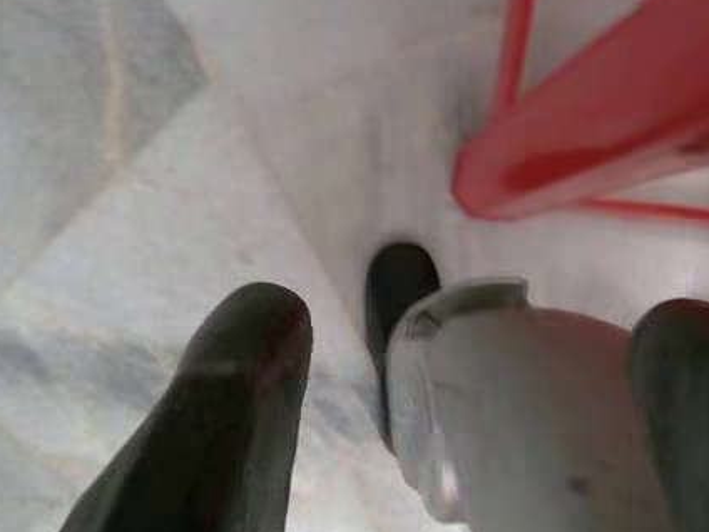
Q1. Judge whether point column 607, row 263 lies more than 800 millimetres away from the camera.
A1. No

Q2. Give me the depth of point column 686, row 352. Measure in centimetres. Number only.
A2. 8.2

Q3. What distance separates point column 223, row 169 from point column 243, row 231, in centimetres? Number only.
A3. 5.6

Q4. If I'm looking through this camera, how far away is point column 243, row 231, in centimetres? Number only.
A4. 61.0

